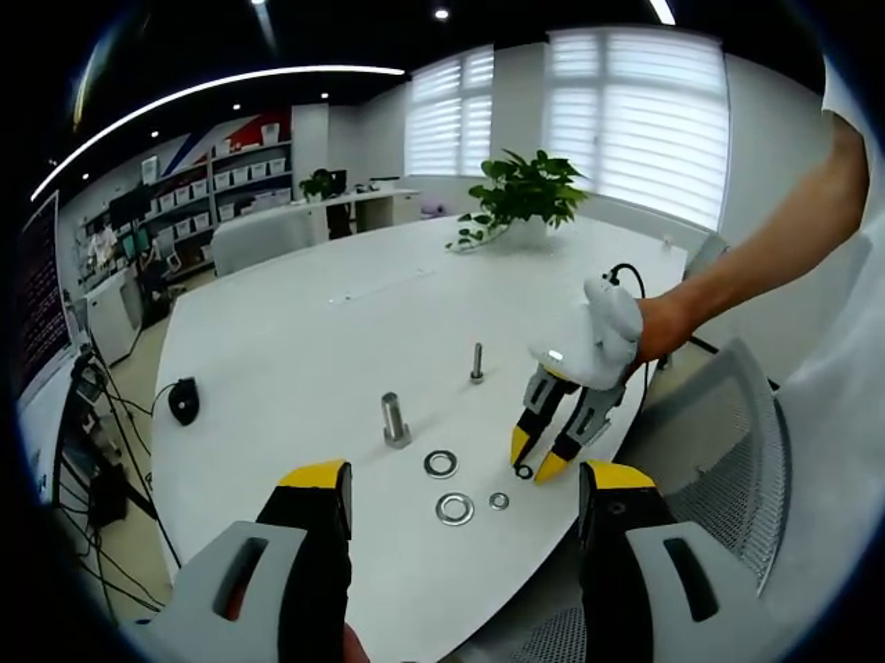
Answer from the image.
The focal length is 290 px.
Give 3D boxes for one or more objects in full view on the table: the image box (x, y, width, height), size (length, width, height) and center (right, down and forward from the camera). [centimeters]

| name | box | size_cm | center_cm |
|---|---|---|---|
| small metal bolt | [382, 392, 30, 57] | [2.7, 1.6, 6.6] | [-5.0, 9.7, 29.1] |

